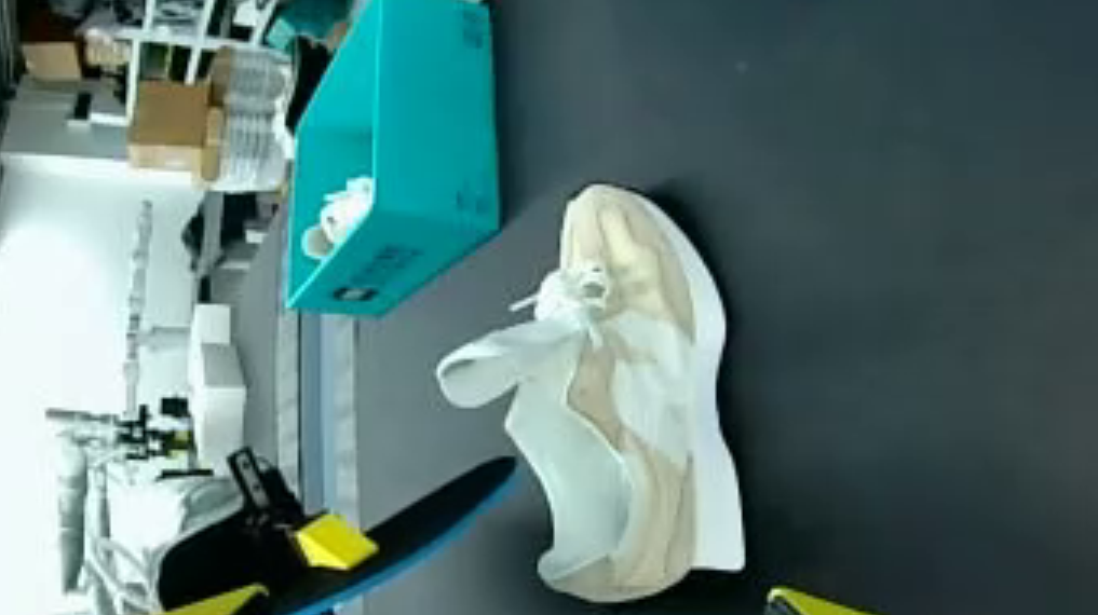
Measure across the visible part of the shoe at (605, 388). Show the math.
Real span: about 21.0 cm
Edge pixels: (545, 276), (703, 570)
Span in pixels = sqrt((703 - 545)^2 + (570 - 276)^2) = 334 px
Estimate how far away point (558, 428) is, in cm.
40.7
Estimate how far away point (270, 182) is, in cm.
290.9
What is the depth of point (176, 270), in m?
4.356
